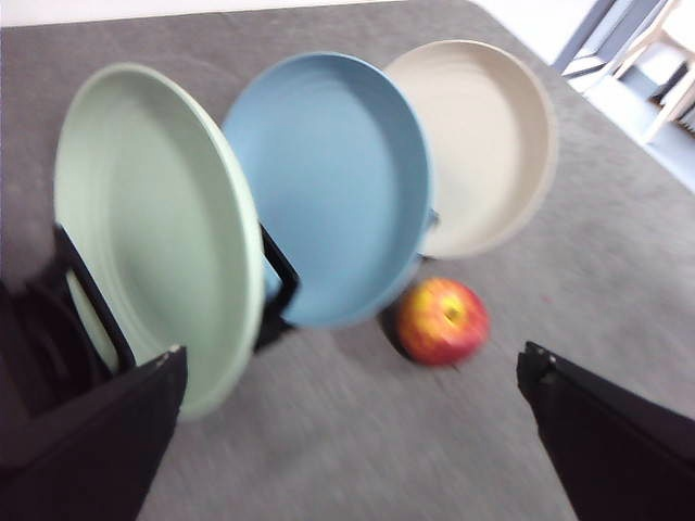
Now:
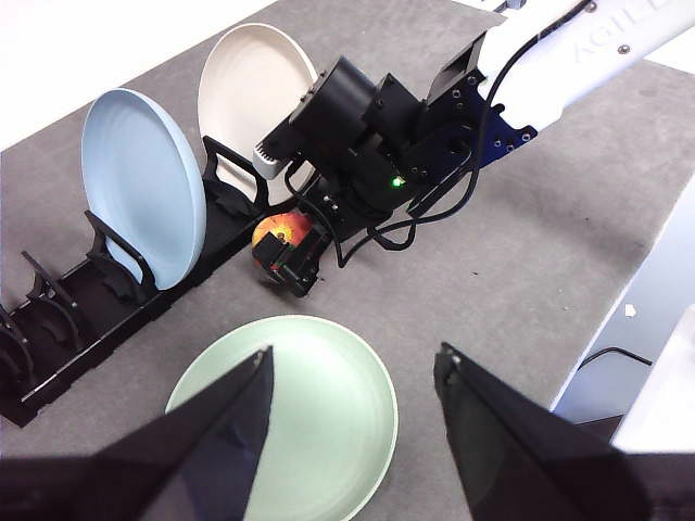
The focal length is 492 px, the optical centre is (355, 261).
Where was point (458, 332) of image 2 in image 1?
hidden
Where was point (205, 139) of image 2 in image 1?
hidden
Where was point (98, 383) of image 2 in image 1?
hidden
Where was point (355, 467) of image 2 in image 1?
out of view
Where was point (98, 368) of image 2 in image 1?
hidden
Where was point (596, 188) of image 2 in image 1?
out of view
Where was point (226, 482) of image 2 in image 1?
on the gripper
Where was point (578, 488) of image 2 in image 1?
on the gripper
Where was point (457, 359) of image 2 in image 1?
on the gripper
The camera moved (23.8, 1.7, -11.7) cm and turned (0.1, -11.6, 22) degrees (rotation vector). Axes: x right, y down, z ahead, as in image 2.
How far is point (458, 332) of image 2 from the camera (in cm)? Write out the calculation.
Match in image 1: hidden, so can't triangulate
Estimated depth ≈ 48.4 cm
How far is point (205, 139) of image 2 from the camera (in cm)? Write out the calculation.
Match in image 1: hidden, so can't triangulate
Estimated depth ≈ 58.3 cm
